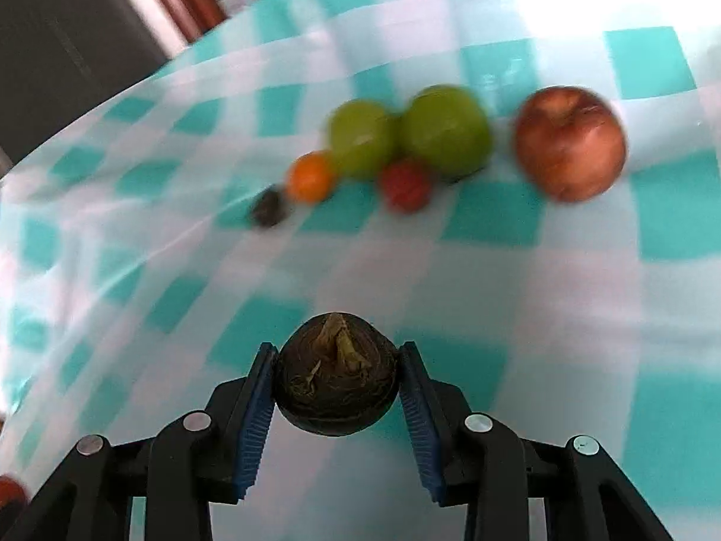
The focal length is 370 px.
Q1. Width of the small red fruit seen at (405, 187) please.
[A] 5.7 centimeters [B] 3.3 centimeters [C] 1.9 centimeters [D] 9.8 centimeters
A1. [B]

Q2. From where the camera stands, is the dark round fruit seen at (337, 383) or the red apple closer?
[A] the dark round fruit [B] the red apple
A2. [A]

